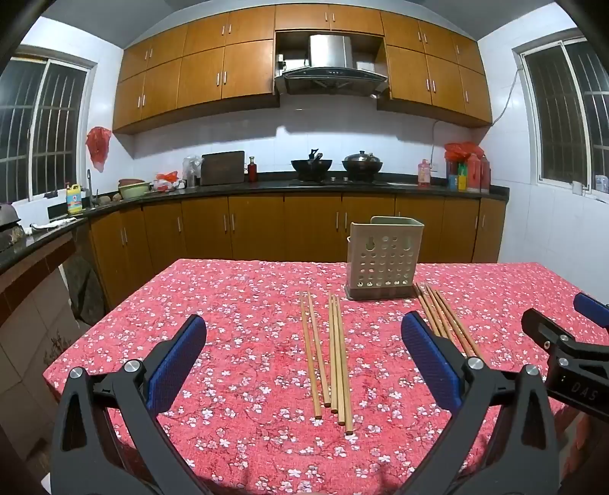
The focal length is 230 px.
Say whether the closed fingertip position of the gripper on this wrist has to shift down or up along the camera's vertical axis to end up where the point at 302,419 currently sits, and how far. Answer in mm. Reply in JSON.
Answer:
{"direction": "down", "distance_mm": 136}

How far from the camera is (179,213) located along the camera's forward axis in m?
1.52

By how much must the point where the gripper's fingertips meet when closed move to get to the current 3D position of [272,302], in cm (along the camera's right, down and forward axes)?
(-5.6, 6.3, 28.0)

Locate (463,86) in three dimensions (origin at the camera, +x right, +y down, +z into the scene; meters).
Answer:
(1.425, -1.441, 1.361)

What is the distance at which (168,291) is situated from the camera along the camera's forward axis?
16.86 inches

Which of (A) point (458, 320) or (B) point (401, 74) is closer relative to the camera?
(A) point (458, 320)

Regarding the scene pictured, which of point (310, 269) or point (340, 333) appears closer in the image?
point (340, 333)

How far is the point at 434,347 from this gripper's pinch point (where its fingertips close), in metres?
0.07

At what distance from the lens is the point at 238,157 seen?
1.92 m

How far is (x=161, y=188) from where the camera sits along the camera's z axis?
183.7 centimetres

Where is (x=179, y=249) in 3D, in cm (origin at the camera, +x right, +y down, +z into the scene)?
(-94.7, 1.9, 160.7)

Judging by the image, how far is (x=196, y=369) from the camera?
243 millimetres

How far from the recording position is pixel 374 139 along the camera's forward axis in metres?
1.89

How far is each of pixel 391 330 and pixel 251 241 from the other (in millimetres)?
1367

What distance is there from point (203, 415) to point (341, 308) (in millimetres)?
280

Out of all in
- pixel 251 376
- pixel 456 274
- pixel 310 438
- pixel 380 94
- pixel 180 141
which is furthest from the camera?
pixel 180 141

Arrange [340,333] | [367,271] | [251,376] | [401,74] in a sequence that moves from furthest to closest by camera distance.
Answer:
[401,74]
[367,271]
[340,333]
[251,376]

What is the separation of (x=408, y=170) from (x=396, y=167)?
0.13 metres

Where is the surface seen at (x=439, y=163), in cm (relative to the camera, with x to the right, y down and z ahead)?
(133.8, -82.6, 193.2)

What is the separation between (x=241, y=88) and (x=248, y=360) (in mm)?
1827

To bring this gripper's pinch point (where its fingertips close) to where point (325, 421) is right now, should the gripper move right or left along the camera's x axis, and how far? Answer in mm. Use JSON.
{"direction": "right", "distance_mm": 21}

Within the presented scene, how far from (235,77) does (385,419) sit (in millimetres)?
2017

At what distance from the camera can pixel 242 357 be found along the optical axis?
273mm

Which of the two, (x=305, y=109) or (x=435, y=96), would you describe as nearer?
(x=435, y=96)

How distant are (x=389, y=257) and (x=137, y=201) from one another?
5.937 ft

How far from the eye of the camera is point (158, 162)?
194.1cm

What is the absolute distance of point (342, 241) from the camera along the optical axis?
5.208ft
